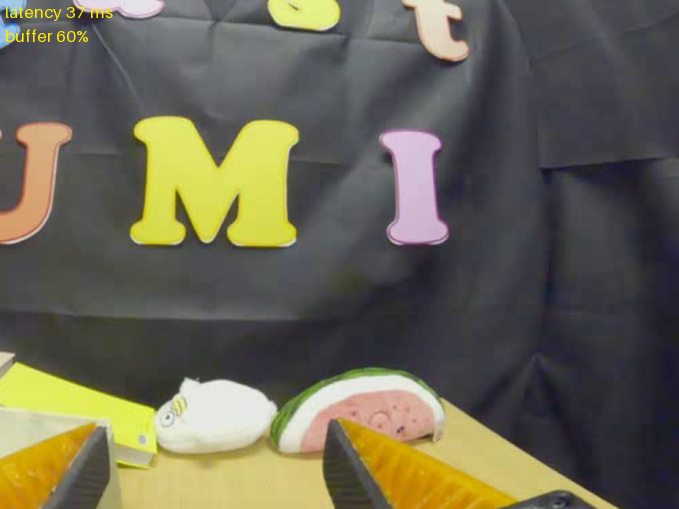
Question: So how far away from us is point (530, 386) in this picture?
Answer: roughly 105.1 cm

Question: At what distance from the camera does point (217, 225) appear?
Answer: roughly 78.7 cm

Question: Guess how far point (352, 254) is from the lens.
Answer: roughly 87.6 cm

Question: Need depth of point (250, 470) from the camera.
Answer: roughly 39.7 cm

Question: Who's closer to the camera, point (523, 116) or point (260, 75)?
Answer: point (260, 75)

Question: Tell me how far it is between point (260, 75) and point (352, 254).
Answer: roughly 45.2 cm

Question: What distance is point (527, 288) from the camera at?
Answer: roughly 102.2 cm

